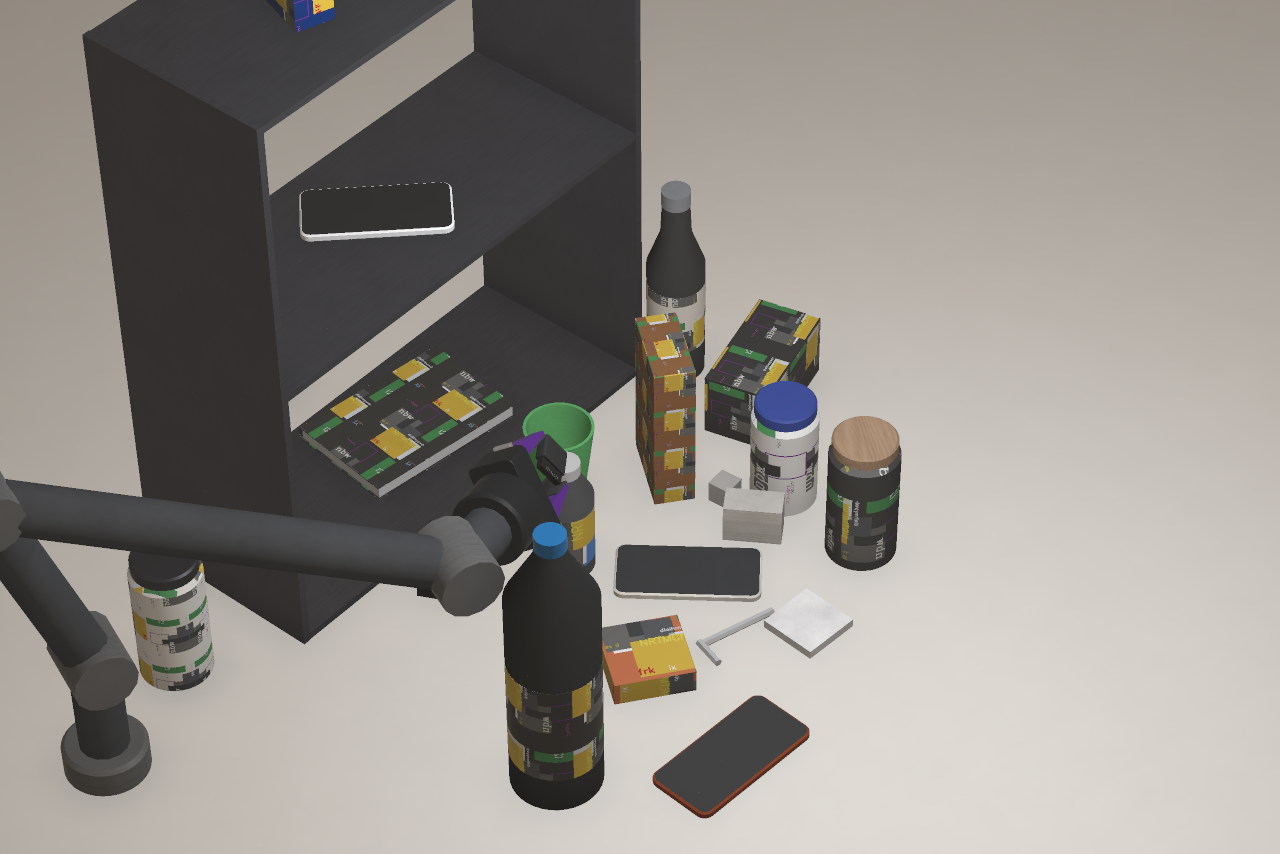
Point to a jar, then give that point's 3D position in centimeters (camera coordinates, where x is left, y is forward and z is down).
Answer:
[170, 620], at (43.4, 351.0, 17.9)

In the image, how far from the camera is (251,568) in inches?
142.32

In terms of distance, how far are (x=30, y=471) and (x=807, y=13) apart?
1106mm

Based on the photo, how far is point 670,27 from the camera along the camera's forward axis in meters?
4.34

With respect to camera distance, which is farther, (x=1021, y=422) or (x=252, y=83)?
(x=1021, y=422)

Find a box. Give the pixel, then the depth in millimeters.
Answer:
(647, 660), 3572 millimeters

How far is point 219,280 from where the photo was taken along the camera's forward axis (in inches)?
132.72

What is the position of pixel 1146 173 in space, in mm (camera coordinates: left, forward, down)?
(-553, 4143, -277)

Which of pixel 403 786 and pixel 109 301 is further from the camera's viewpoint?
pixel 109 301

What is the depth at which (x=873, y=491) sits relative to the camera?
3616 mm

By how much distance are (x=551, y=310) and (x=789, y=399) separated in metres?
0.36

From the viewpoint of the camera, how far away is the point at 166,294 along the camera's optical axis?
3444mm

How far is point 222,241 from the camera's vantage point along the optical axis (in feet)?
10.93

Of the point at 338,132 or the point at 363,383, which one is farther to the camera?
the point at 338,132

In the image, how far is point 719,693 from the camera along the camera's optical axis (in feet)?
11.74

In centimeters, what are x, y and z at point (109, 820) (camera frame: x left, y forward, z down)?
(48.5, 346.5, 35.9)

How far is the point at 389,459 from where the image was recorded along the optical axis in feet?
12.41

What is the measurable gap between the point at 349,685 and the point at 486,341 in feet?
1.62

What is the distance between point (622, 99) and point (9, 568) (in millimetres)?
799
